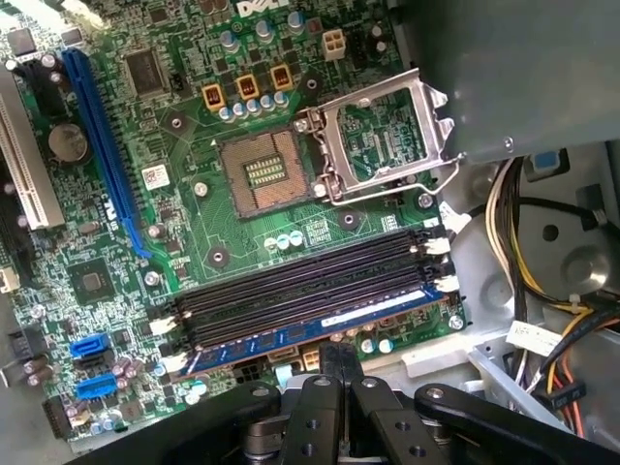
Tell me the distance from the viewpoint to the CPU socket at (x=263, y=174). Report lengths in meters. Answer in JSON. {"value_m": 0.208}
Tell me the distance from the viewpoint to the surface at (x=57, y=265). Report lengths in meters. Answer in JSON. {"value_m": 0.212}
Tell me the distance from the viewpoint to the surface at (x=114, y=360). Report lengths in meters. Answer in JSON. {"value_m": 0.217}
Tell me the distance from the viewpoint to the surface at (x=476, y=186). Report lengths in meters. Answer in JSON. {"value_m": 0.222}
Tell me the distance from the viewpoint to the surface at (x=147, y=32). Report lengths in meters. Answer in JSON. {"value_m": 0.200}
